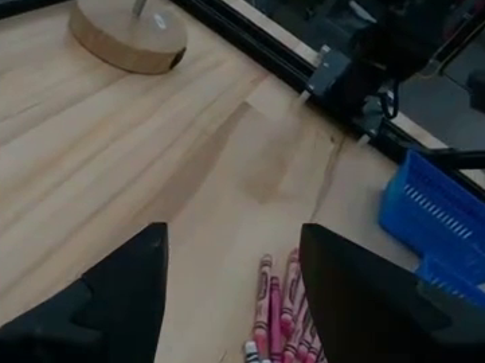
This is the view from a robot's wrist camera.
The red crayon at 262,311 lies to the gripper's right.
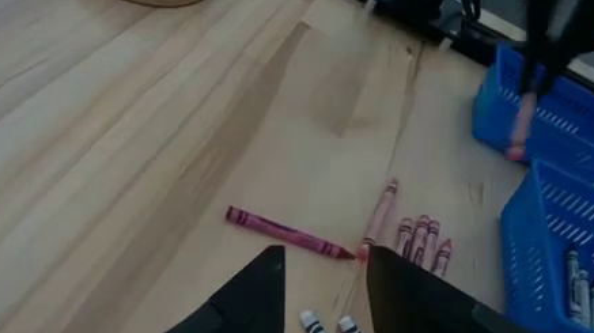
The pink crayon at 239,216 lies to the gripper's left.
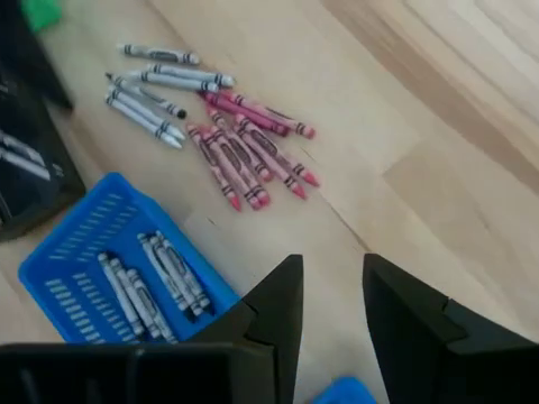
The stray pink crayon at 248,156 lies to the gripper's left.
